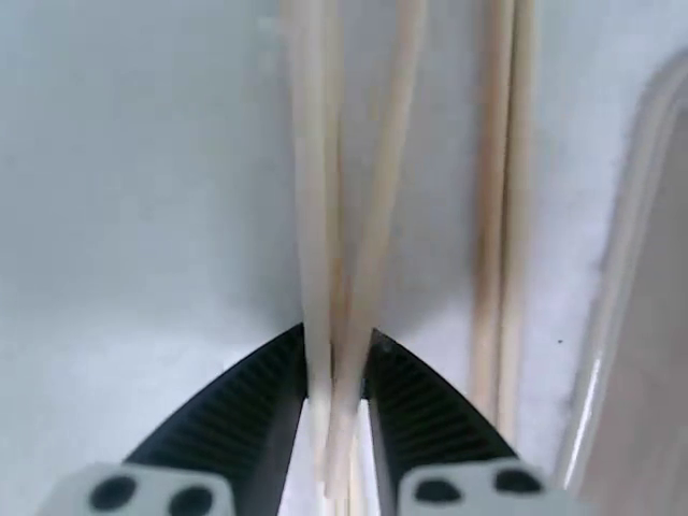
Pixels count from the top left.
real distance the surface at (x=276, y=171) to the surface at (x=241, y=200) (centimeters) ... 1.3
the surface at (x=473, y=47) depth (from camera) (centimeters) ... 12.1
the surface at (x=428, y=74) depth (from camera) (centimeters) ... 12.3
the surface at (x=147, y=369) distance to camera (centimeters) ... 14.3
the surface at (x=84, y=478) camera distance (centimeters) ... 7.6
